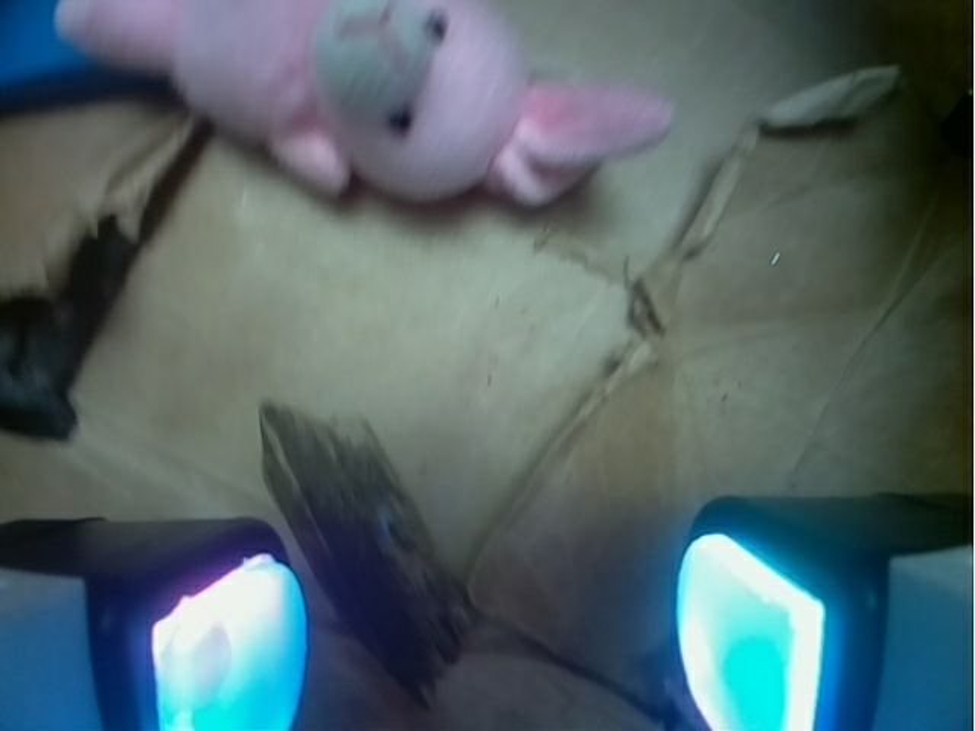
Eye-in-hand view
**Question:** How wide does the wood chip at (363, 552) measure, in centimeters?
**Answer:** It's about 2.7 cm across.

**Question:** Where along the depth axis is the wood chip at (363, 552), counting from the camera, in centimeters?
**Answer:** Estimated at 11.3 cm.

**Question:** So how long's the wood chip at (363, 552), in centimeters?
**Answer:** Probably 7.2 cm.

